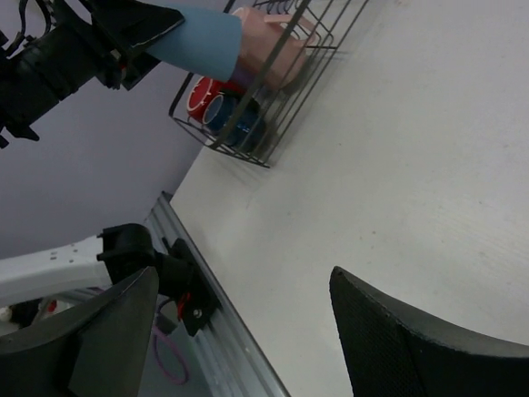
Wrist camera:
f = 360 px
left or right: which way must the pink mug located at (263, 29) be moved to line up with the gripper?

left

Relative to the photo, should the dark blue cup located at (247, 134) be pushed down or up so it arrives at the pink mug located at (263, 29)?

up

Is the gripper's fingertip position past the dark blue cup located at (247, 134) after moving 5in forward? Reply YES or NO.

NO

